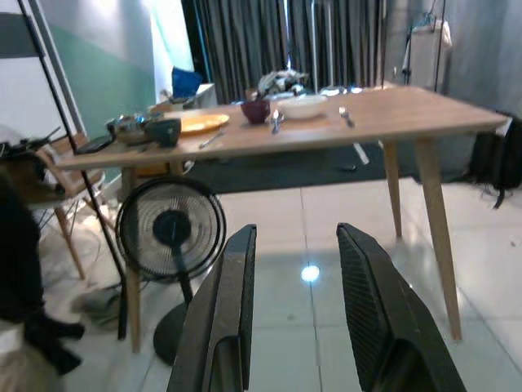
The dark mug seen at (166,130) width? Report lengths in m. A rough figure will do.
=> 0.09 meters
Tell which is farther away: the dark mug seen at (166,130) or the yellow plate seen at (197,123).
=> the yellow plate
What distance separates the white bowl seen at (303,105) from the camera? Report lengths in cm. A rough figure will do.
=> 90 centimeters
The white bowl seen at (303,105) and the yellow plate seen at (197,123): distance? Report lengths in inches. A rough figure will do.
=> 13 inches
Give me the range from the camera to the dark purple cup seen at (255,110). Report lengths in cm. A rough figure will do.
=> 92 centimeters
